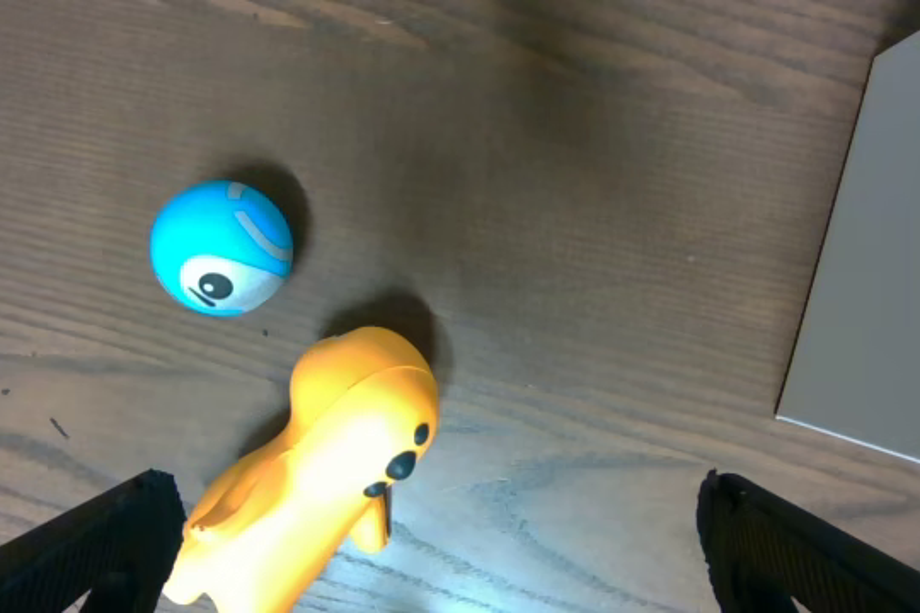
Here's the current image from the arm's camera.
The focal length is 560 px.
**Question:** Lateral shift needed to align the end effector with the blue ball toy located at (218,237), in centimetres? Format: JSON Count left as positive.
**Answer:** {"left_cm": 8.5}

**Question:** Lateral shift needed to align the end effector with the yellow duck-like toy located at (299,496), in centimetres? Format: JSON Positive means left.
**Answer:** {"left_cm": 5.1}

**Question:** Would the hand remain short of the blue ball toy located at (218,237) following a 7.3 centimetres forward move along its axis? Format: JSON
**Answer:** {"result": true}

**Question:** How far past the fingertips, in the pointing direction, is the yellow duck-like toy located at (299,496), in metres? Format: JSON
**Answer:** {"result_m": 0.086}

